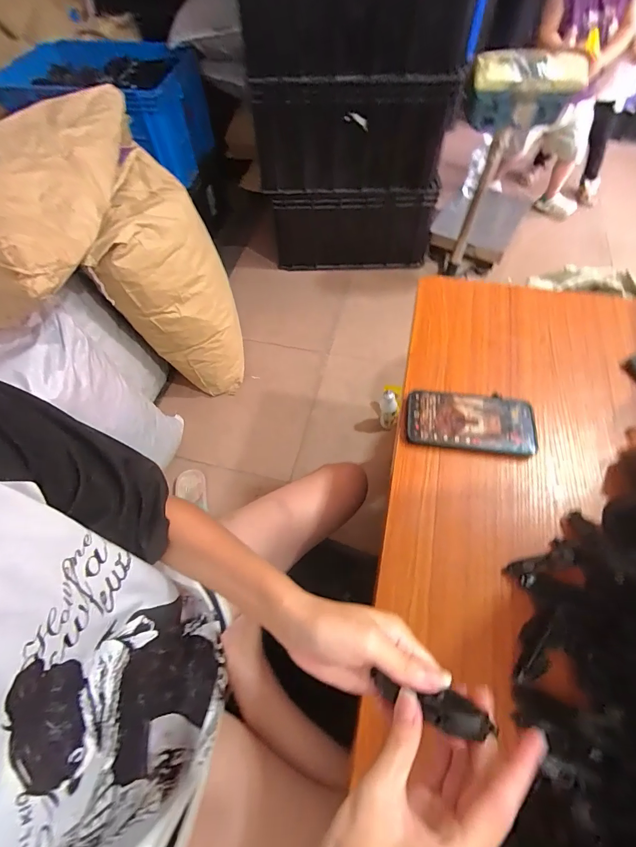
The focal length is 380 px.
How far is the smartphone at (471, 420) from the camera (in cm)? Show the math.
Edge pixels: (404, 416), (536, 431)
True size across the line of sight ~ 17.4 cm
Size in the image = sqrt((536 - 404)**2 + (431 - 416)**2) = 133 px
Distance from the camera = focal length * true size / size in the image = 380 * 17.4 / 133 = 49.7 cm
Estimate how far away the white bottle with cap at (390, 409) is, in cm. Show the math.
Edge pixels: (389, 389), (389, 429)
True size across the line of sight ~ 12.0 cm
Size in the image = 429 - 389 = 40 px
Distance from the camera = focal length * true size / size in the image = 380 * 12.0 / 40 = 114.0 cm
